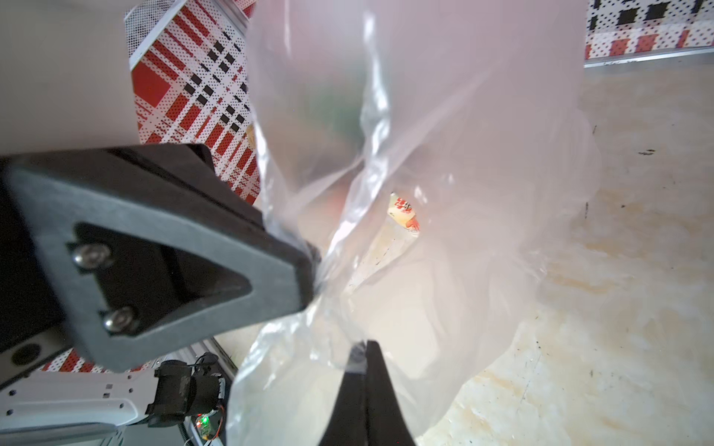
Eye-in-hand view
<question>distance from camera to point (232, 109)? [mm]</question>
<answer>738 millimeters</answer>
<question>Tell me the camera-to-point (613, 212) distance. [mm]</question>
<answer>323 millimeters</answer>
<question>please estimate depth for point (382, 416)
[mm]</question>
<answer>63 millimeters</answer>
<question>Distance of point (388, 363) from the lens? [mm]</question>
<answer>358 millimeters</answer>
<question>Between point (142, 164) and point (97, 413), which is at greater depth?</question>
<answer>point (97, 413)</answer>
